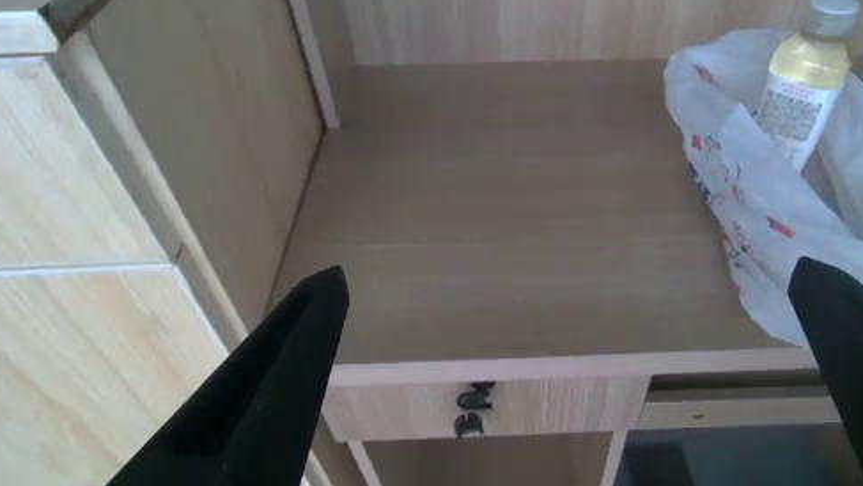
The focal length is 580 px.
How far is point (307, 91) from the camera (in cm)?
59.1
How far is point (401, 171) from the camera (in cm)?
59.0
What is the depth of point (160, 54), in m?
0.33
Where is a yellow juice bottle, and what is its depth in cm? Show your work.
Pixel: (808, 66)
Edges: (773, 60), (841, 90)
Span in pixels = sqrt((841 - 773)^2 + (90 - 60)^2) = 74 px
True span: about 6.1 cm
Distance from the camera = focal length * true span / span in pixels = 580 * 6.1 / 74 = 47.8 cm
